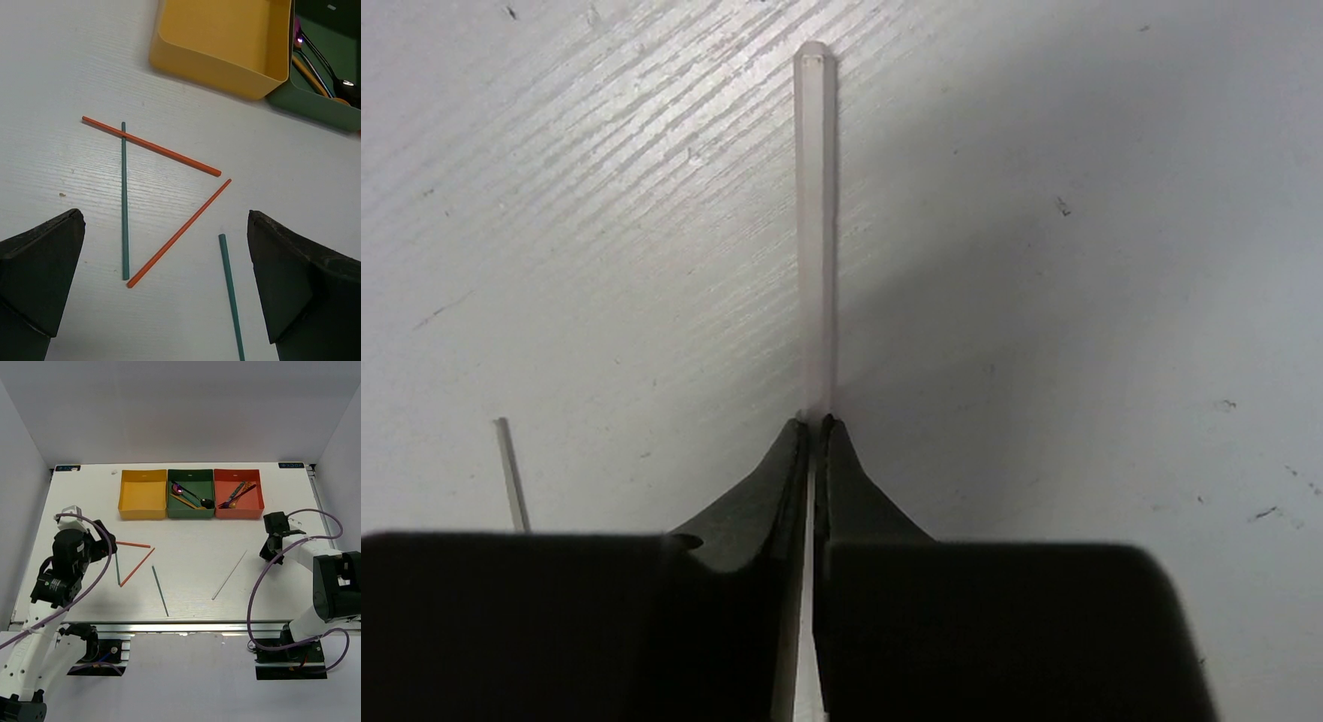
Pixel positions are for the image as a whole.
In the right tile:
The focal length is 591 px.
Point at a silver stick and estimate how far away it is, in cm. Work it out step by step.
Position in the image: (817, 226)
Endpoints: (817, 43), (817, 418)
Size in the image = 418 - 43 = 375 px
True size ≈ 8.4 cm
Depth = focal length · true size / size in the image = 591 · 8.4 / 375 = 13.2 cm
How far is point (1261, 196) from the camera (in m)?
0.126
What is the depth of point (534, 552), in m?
0.033
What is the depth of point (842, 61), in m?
0.119
